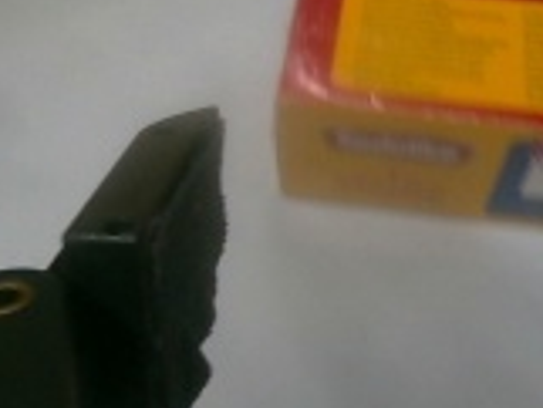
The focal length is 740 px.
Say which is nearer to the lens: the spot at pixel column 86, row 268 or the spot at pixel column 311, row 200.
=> spot at pixel column 86, row 268
